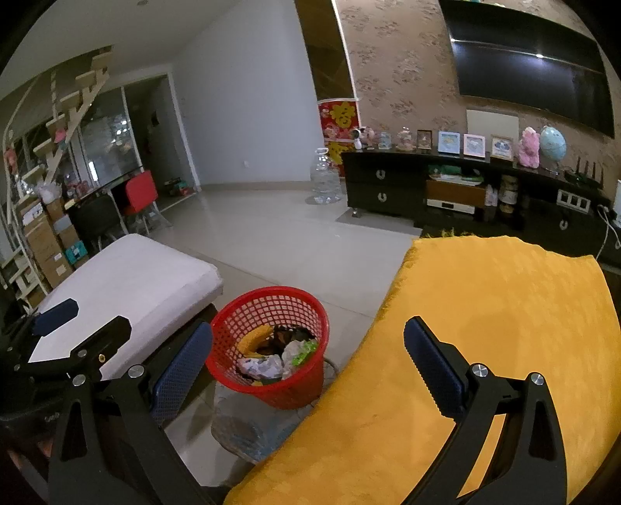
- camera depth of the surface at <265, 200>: 220 cm
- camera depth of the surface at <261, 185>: 254 cm
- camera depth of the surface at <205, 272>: 52 cm
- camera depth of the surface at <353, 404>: 24 cm
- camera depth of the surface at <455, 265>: 41 cm
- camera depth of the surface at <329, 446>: 20 cm
